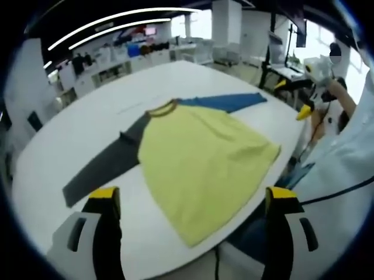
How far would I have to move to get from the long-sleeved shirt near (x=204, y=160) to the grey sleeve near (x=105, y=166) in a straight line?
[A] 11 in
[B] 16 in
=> [A]
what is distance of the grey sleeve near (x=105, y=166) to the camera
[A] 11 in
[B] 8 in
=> [A]
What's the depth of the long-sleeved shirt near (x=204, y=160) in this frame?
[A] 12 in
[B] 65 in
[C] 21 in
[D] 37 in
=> [A]
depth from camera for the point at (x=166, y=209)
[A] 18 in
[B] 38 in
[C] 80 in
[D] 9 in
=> [D]
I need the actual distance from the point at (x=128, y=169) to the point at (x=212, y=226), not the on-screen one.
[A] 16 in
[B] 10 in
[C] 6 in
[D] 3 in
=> [B]
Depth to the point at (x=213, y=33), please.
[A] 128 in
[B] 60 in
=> [A]
